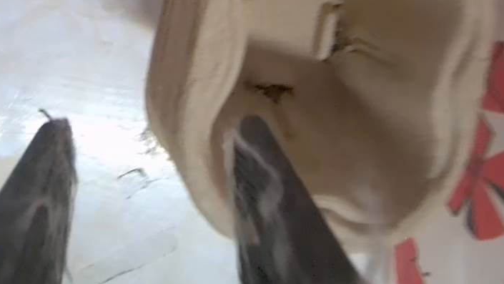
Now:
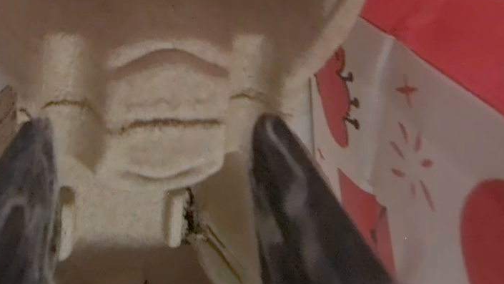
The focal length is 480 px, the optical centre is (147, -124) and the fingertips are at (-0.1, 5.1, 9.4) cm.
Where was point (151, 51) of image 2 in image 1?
out of view
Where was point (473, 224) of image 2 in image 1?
out of view
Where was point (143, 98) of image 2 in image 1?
out of view
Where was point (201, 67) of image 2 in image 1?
out of view
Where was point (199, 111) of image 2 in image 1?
out of view
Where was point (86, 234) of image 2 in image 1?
[255, 32]
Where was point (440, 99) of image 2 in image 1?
out of view
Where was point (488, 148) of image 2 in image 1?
out of view
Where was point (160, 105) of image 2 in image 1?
out of view
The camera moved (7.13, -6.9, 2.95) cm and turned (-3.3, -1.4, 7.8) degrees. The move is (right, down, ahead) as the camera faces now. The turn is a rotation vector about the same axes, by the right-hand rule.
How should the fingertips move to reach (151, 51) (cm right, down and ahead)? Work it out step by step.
In image 1: out of view, so can't triangulate
Depth by eye ~ 11.3 cm
Right of the camera ~ 0.1 cm
Down from the camera ~ 3.9 cm
Offset = (right, down, depth) - fingertips = (0.1, 3.9, 11.3) - (-0.1, 5.1, 9.4) = (0.2, -1.2, 1.9) cm
Between the fingers? no
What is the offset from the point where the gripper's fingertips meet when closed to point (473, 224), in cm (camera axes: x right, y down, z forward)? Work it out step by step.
In image 1: out of view, so can't triangulate
Depth by eye ~ 11.8 cm
Right of the camera ~ 8.0 cm
Down from the camera ~ 8.0 cm
Offset = (right, down, depth) - fingertips = (8.0, 8.0, 11.8) - (-0.1, 5.1, 9.4) = (8.1, 2.9, 2.4) cm
Between the fingers? no
